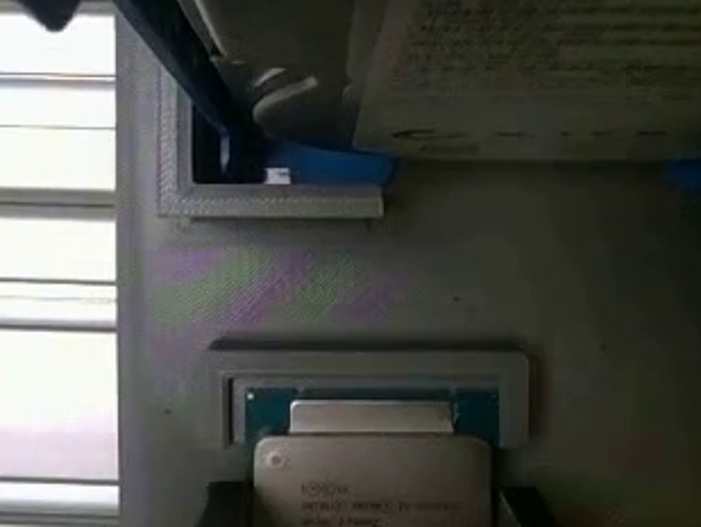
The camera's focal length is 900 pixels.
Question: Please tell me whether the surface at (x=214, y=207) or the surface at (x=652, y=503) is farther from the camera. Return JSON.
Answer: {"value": "surface at (x=652, y=503)"}

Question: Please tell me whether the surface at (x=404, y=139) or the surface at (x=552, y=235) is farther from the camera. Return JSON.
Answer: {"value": "surface at (x=552, y=235)"}

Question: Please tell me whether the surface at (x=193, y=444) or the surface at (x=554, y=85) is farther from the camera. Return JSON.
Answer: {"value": "surface at (x=193, y=444)"}

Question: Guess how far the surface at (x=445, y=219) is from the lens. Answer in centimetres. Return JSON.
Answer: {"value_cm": 16.8}

